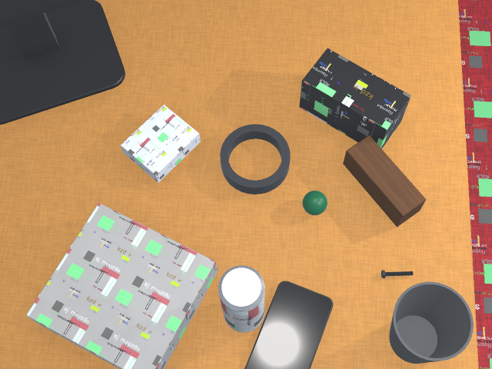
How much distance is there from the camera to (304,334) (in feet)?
2.94

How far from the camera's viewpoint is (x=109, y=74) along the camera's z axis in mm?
1053

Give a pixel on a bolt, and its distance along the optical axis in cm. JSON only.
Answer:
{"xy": [396, 274], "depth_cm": 92.7}

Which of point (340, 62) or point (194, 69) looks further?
point (194, 69)

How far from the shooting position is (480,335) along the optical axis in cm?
181.3

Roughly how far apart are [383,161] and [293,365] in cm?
29.7

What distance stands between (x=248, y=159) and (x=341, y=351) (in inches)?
11.71

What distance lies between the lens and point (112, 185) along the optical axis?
993 millimetres

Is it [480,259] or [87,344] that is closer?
[87,344]

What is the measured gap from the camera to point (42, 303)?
88.0cm

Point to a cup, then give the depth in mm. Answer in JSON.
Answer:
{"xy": [430, 324], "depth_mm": 903}

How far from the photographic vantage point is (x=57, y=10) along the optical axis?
110.1cm

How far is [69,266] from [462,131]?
0.58 meters

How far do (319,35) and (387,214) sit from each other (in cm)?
30.9

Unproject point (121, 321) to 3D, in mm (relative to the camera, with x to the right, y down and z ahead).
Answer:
(-154, 170, 869)

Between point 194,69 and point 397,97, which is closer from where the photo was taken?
point 397,97

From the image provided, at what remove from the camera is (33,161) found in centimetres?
101.0

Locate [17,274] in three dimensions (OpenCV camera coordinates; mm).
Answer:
(-309, 121, 944)

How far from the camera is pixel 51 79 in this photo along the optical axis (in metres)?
1.05
